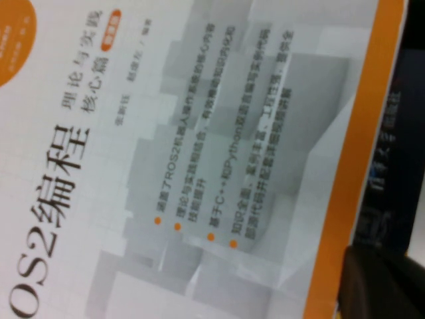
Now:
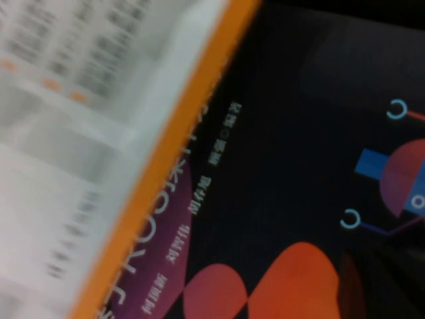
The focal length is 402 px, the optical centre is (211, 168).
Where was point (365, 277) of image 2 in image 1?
on the gripper
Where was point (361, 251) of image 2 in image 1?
on the gripper
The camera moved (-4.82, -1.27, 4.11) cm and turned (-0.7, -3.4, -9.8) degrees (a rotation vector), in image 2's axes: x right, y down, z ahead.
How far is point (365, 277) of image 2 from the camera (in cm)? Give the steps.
Same point in image 1: it moves with the camera, so can't triangulate
Estimated depth ≈ 9.6 cm
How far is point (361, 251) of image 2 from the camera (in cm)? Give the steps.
Same point in image 1: it moves with the camera, so can't triangulate
Estimated depth ≈ 11.0 cm
